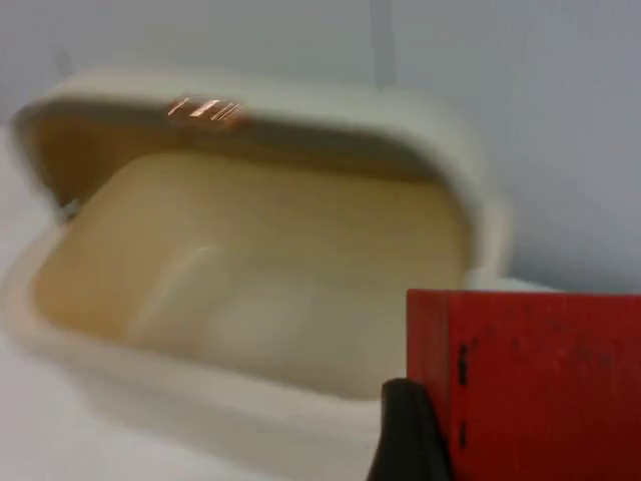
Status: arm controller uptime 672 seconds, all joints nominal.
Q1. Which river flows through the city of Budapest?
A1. The Danube.

Q2. nearer the camera? the open box located at (249, 271) or the spot at pixel (466, 398)
A2. spot at pixel (466, 398)

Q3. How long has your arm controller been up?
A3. My arm controller has been up for 672 seconds.

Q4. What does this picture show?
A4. It shows a blurry, open cream-coloured container with a hinged lid, with a red block-like part and a black piece in the lower right corner.

Q5. distance from camera to the red block located at (530, 362)? (Unit: centimeters) Number only.
A5. 9.9

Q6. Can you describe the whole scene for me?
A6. An open, pale cream container with rounded corners sits on a light surface, and it looks empty. In the lower right, close to my camera, there is a scuffed red part with a black piece beside it. The background is a plain grey, and much of the view is out of focus.

Q7. what's the gap in depth from the spot at pixel (225, 121) to the spot at pixel (524, 214)
(Unit: centimeters) Number only.
A7. 16.9

